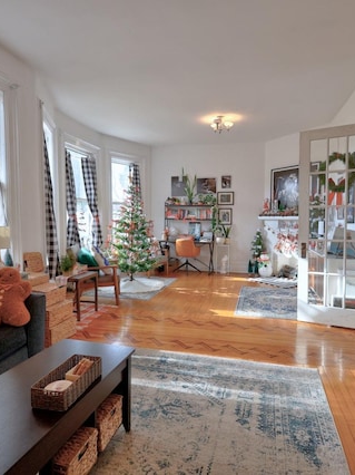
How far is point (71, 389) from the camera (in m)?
1.26
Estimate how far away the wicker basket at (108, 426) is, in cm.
156.6
